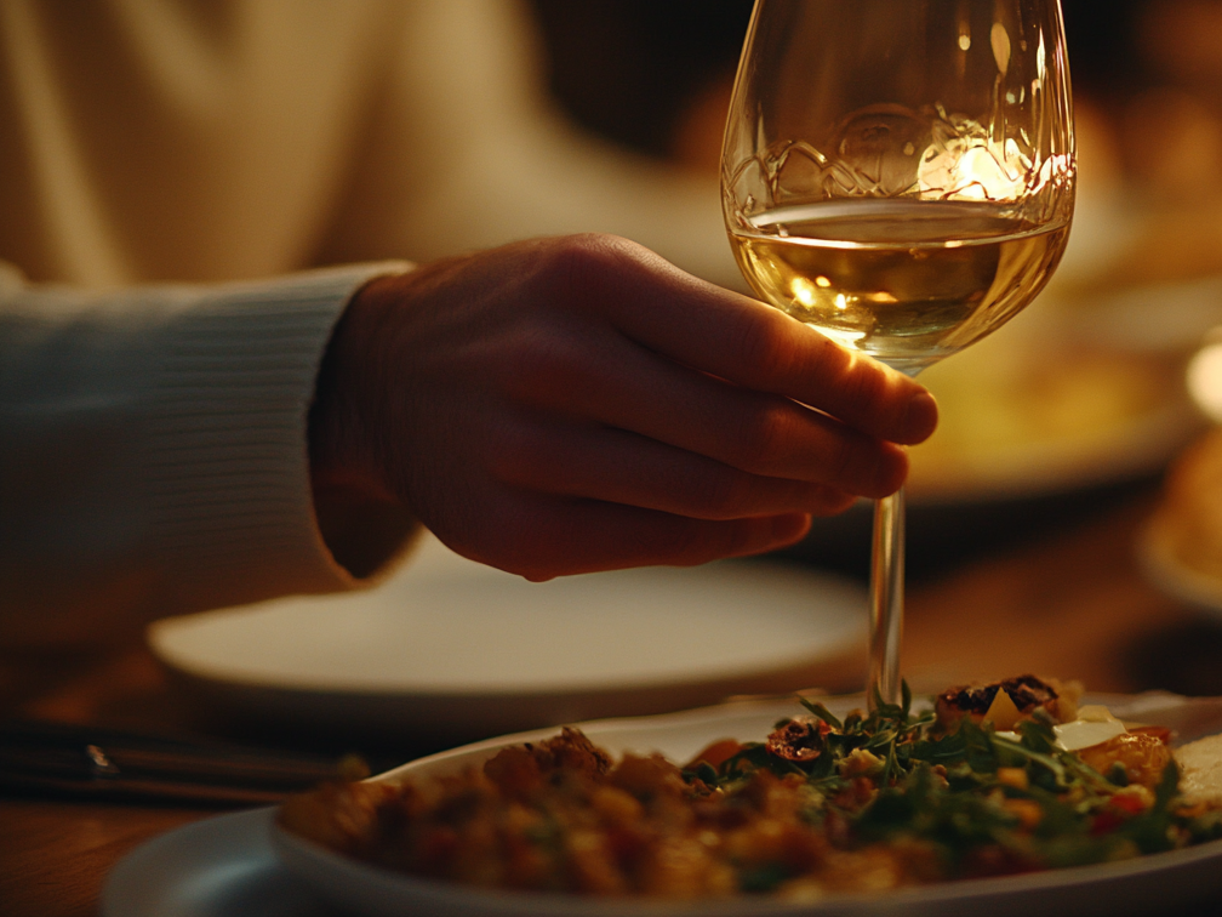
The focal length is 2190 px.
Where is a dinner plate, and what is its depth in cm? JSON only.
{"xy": [520, 645], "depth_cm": 71.2}
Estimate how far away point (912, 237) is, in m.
0.493
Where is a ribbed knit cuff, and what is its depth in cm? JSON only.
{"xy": [243, 440], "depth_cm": 58.7}
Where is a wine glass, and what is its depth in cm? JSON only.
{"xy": [898, 144], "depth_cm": 49.8}
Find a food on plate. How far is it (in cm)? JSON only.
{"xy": [824, 798], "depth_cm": 45.6}
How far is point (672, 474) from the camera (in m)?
0.504
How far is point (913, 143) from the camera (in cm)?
49.8
